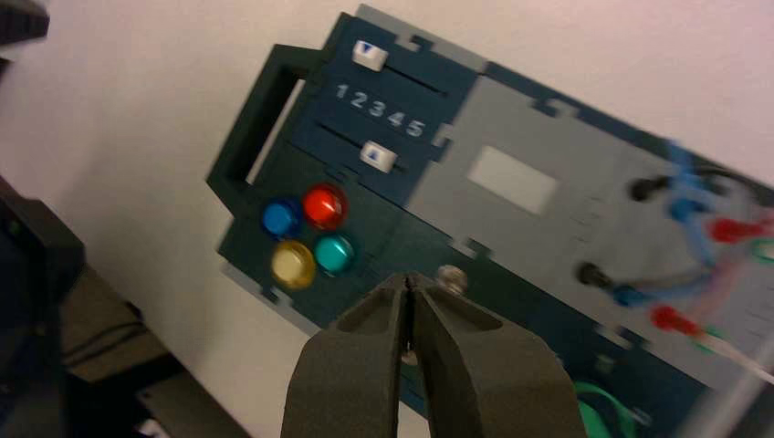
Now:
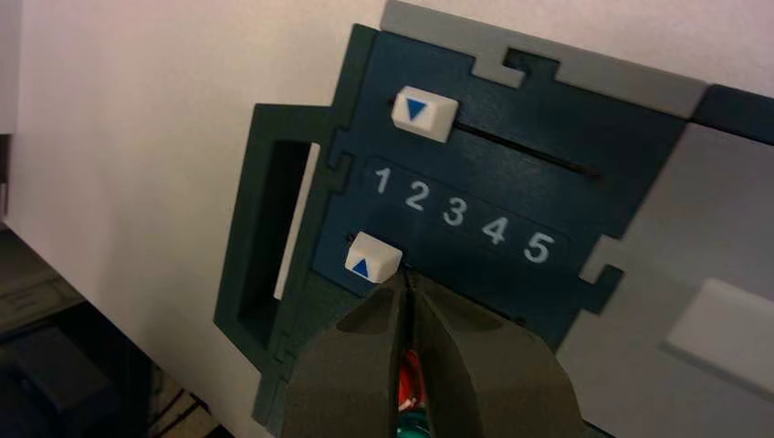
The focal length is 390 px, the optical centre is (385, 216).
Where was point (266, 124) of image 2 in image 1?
[280, 55]
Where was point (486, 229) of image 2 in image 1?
[390, 118]
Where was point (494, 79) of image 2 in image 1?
[405, 47]
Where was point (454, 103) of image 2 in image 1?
[385, 52]
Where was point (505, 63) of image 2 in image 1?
[411, 40]
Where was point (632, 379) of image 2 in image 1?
[451, 196]
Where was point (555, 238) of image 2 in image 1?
[425, 123]
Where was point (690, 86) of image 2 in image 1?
[482, 60]
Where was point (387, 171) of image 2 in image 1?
[345, 86]
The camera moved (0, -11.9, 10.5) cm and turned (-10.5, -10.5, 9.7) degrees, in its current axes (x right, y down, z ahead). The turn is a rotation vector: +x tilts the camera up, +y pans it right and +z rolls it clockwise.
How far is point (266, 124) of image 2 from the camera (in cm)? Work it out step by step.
In image 1: (280, 55)
Lens distortion: small
Without the rotation = (280, 55) rotated by (10.5, 10.5, -9.7) degrees = (315, -12)
Disparity in y = -12 - 124 = -136 px
Pixels from centre = -12 - 216 = -228 px
Depth = (focal length * move down - pixels from centre * move ahead) / disparity = (390 * (-11.9) - (-228) * 10.5) / (-136) = (-4641 - (-2394)) / (-136) = -2247 / (-136) = 16.5 cm
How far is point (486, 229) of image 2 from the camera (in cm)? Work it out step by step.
In image 1: (390, 118)
Lens distortion: small
Without the rotation = (390, 118) rotated by (10.5, 10.5, -9.7) degrees = (441, 30)
Disparity in y = 30 - 229 = -199 px
Pixels from centre = 30 - 216 = -186 px
Depth = (focal length * move down - pixels from centre * move ahead) / disparity = (390 * (-11.9) - (-186) * 10.5) / (-199) = (-4641 - (-1953)) / (-199) = -2688 / (-199) = 13.5 cm
